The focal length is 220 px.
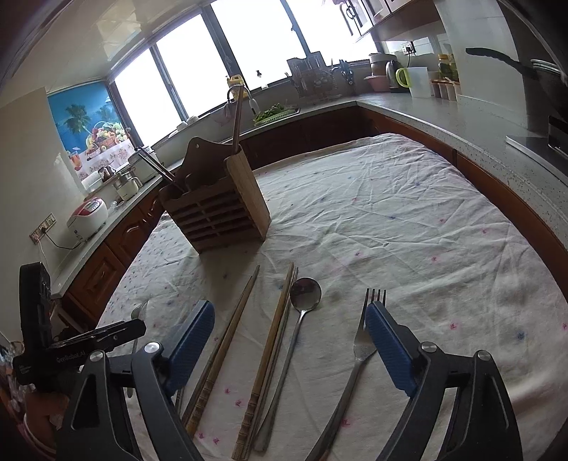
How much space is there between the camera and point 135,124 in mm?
1748

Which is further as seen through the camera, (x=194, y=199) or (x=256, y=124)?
(x=256, y=124)

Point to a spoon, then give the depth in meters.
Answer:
(305, 294), 0.222 meters

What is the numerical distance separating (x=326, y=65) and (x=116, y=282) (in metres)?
2.052

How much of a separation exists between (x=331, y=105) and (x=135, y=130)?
2.143 metres

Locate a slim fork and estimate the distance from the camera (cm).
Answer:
[364, 340], 17.0 cm

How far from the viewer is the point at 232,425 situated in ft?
0.463

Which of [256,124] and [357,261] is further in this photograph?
[256,124]

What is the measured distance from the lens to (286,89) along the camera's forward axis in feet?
4.638

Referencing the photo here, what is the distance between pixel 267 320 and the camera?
224mm

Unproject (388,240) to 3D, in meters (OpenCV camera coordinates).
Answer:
(0.122, -0.003, 0.247)

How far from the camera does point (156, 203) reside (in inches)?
51.73

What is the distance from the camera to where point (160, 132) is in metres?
1.845

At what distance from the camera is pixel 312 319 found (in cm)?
20.8

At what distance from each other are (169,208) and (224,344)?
23.9 cm

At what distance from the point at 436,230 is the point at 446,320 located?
0.406ft

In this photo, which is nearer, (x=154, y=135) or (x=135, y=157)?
(x=135, y=157)

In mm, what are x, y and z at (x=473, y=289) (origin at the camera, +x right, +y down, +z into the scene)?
(180, 45, 153)

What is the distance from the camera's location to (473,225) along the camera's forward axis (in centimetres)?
20.3
